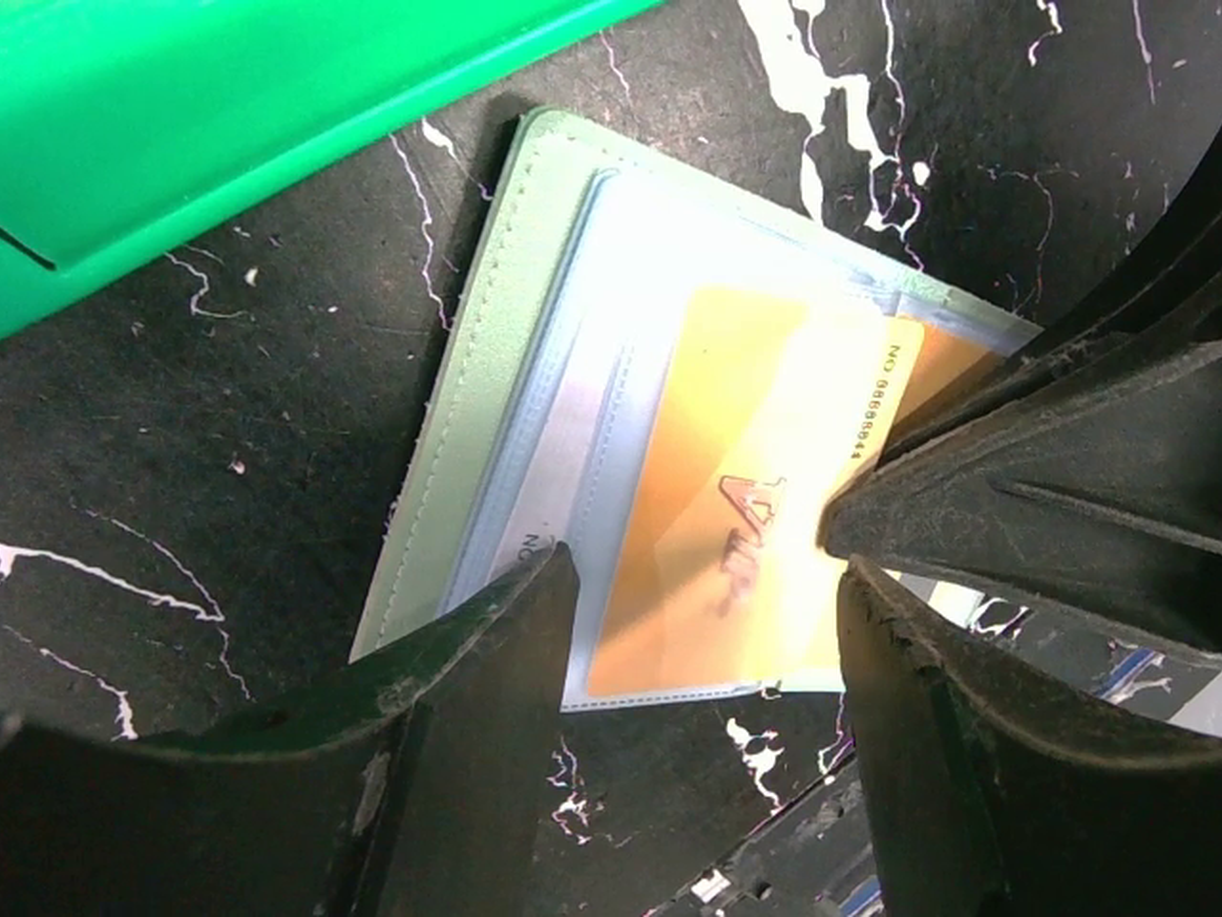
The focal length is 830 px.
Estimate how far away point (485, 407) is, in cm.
13.6
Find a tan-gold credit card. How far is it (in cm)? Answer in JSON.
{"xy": [789, 371], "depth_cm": 15.5}
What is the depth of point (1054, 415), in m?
0.150
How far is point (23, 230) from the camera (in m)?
0.071
